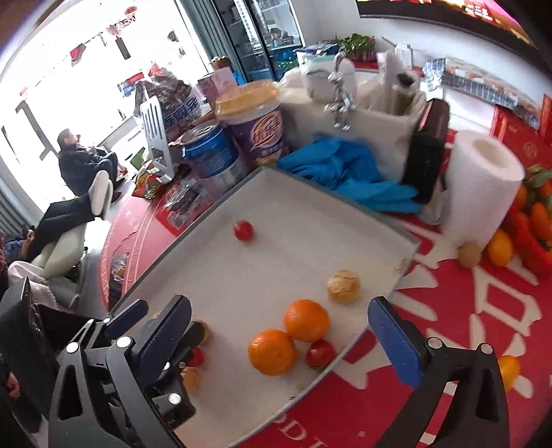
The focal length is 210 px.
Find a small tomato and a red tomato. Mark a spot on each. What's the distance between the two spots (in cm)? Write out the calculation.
Small tomato: pixel (318, 351), depth ≈ 13.6 cm
Red tomato: pixel (244, 230), depth ≈ 23.2 cm
Gap across the image ≈ 11.2 cm
Depth gap = 23.2 − 13.6 = 9.6 cm
Distance = √(gap across the image² + depth gap²) = √(11.2² + 9.6²) = 14.8 cm
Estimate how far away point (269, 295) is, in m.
0.193
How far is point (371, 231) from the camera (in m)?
0.187
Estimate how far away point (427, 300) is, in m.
0.148
